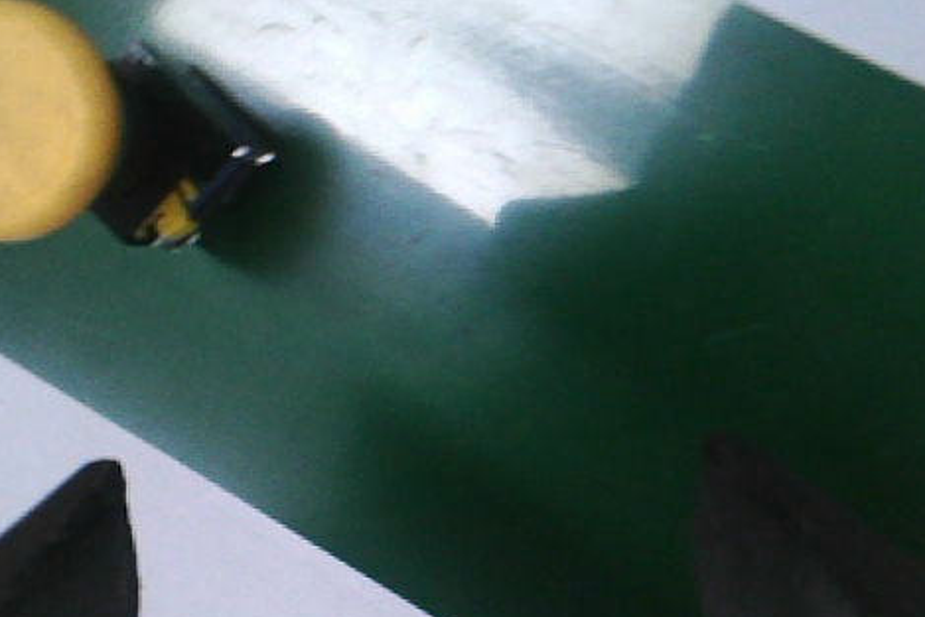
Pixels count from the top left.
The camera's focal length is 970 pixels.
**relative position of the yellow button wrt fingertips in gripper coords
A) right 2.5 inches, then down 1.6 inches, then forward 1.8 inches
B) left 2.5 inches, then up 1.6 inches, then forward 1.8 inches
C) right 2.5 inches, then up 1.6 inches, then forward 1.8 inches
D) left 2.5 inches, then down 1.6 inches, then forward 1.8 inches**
B

